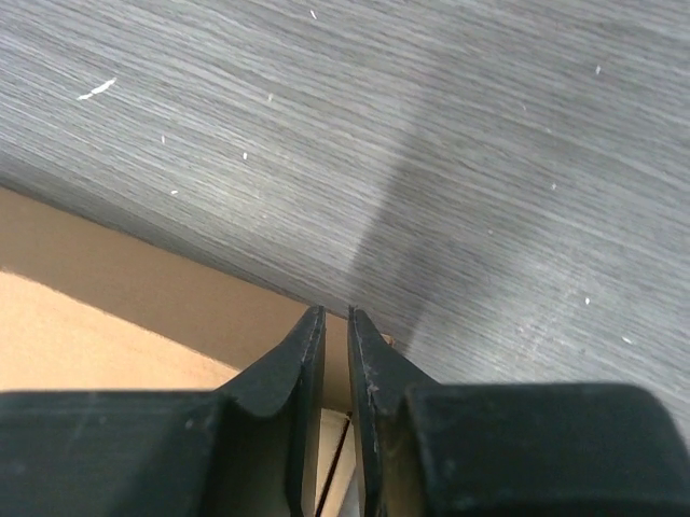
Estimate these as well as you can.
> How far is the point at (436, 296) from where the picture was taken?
18.0 cm
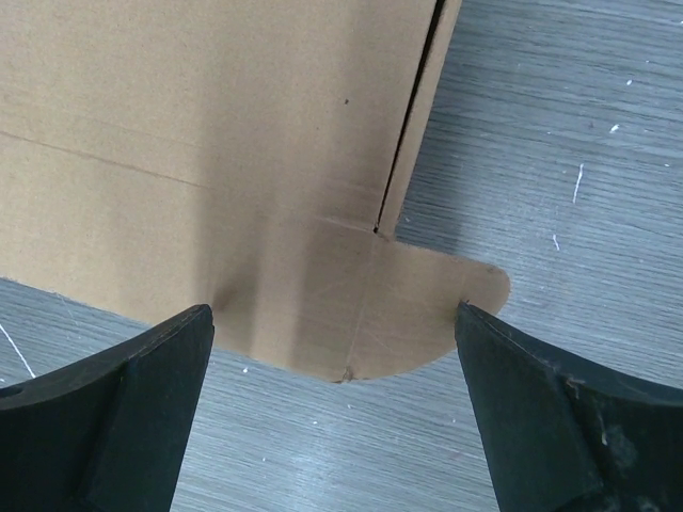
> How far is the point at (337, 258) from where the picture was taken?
14.2 cm
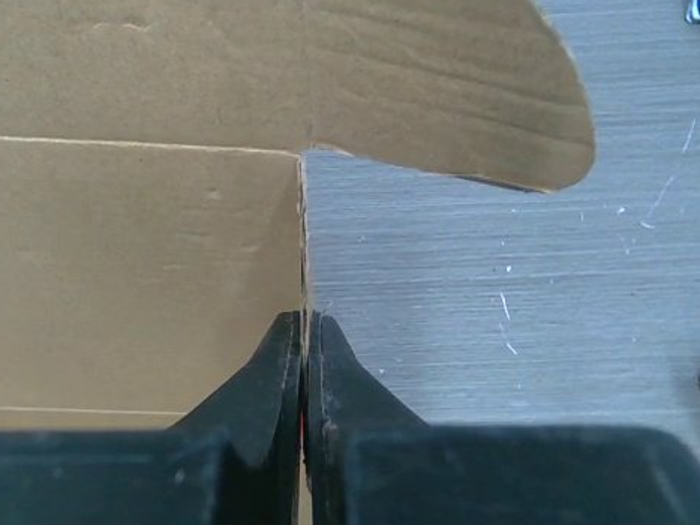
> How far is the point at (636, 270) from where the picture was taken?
37.4 cm
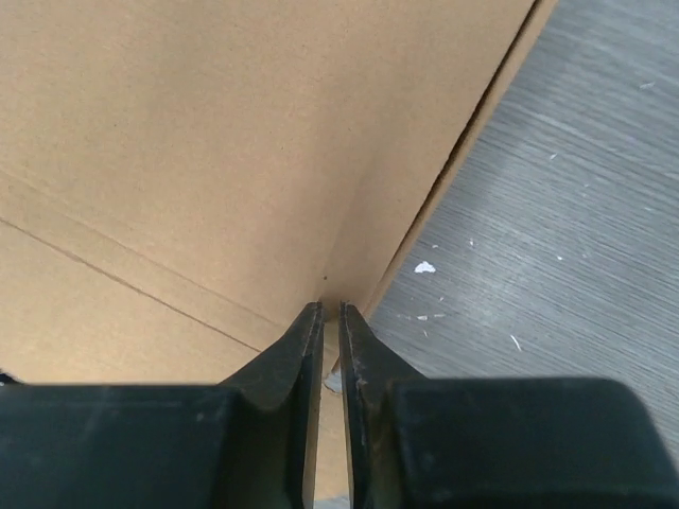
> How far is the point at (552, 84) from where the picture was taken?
19.3 cm
